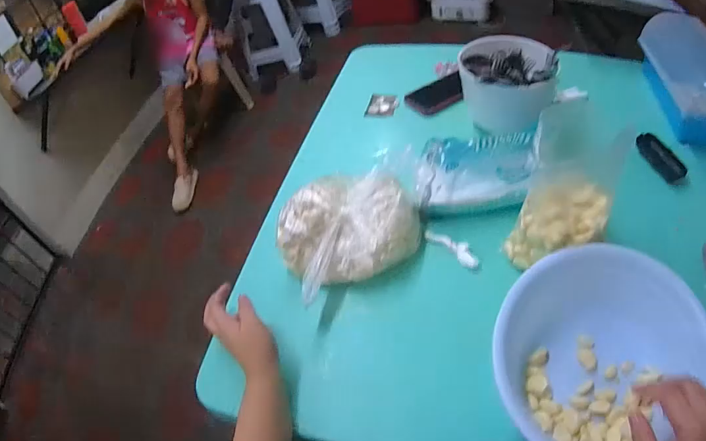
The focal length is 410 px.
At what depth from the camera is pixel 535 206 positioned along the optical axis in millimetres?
445

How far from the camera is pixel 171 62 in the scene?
1941 mm

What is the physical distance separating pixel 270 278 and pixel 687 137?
76.1 cm

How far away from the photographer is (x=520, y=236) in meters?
0.477

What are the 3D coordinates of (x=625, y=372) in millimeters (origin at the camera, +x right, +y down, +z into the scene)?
(313, 169, 364)

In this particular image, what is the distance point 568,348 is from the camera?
41.0cm

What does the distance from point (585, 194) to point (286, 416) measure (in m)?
0.447

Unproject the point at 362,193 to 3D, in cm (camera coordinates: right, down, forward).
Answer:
(1.4, -3.8, 57.3)

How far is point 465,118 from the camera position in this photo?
726 millimetres

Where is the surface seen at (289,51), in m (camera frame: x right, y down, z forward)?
(-0.437, -1.142, 2.529)

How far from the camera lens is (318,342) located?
50.3 centimetres

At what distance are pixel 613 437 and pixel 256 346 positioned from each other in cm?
40.9

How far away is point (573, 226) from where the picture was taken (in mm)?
421

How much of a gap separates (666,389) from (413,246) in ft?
1.202

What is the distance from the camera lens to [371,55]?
939mm

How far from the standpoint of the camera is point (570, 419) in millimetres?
343
